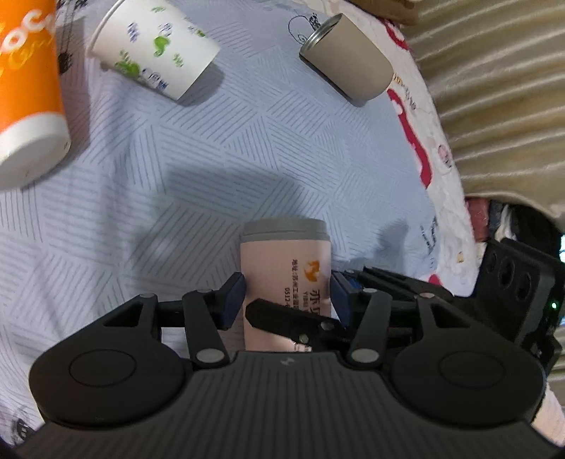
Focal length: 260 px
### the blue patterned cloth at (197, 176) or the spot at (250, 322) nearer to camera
The spot at (250, 322).

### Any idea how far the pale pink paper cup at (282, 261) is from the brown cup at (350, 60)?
Around 237 millimeters.

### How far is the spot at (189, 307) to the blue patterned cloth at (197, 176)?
Around 115 millimeters.

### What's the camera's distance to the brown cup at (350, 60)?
Around 250 millimeters.

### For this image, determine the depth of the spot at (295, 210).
Around 229 millimeters.

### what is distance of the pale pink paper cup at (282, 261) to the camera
Around 146 millimeters.

